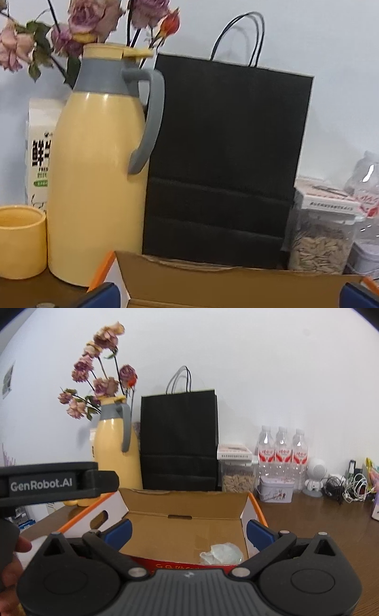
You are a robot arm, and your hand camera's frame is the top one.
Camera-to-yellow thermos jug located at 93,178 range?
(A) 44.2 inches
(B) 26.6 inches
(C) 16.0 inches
(C)
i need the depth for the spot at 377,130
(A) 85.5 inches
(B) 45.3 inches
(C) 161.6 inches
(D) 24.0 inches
(D)
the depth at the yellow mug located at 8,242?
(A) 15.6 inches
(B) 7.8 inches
(A)
